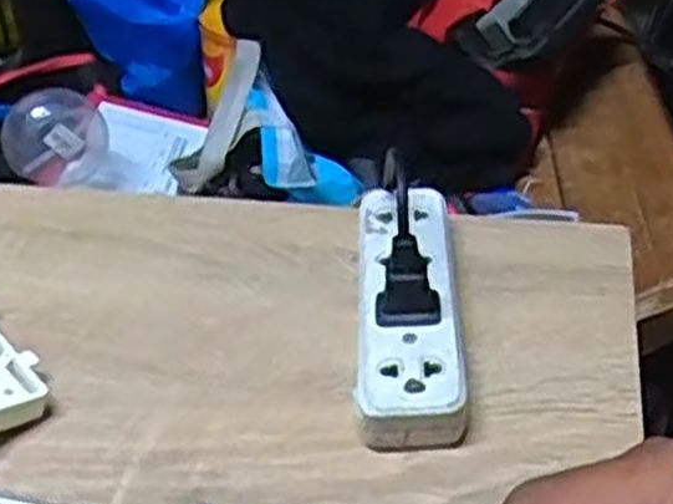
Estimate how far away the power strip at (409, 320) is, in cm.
43.5
